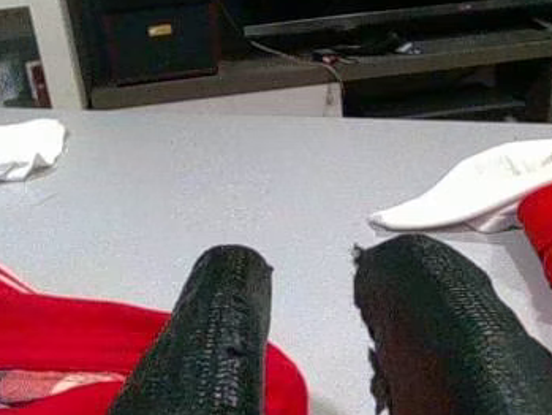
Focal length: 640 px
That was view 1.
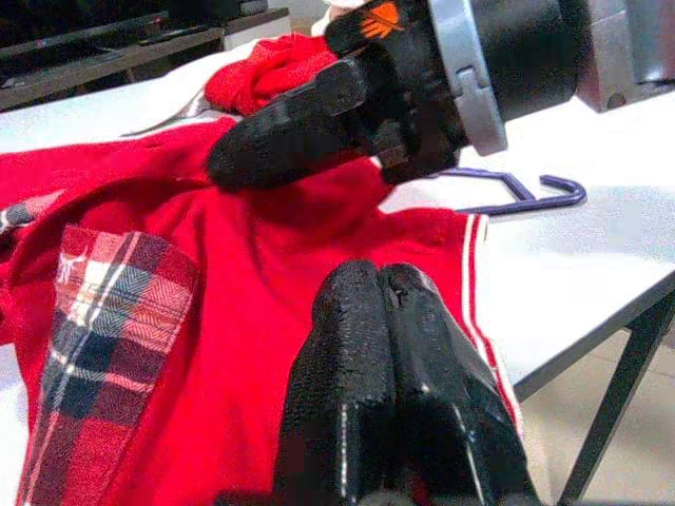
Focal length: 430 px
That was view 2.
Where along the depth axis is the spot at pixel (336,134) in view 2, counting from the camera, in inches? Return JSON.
{"value_in": 6.0}
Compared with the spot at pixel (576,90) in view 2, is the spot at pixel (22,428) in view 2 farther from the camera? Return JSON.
{"value": true}
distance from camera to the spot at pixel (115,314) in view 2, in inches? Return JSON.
{"value_in": 5.2}
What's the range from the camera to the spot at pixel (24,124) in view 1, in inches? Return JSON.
{"value_in": 28.7}
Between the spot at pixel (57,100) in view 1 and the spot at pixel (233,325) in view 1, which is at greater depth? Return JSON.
{"value": "spot at pixel (57,100) in view 1"}
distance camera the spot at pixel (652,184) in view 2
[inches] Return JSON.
{"value_in": 11.0}
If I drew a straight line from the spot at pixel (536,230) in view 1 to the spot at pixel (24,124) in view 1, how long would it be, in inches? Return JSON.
{"value_in": 22.6}
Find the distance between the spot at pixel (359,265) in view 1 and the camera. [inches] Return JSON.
{"value_in": 4.2}
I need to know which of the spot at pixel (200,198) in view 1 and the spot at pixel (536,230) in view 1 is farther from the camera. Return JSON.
{"value": "spot at pixel (200,198) in view 1"}
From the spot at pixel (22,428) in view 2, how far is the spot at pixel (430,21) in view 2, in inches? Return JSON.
{"value_in": 8.4}
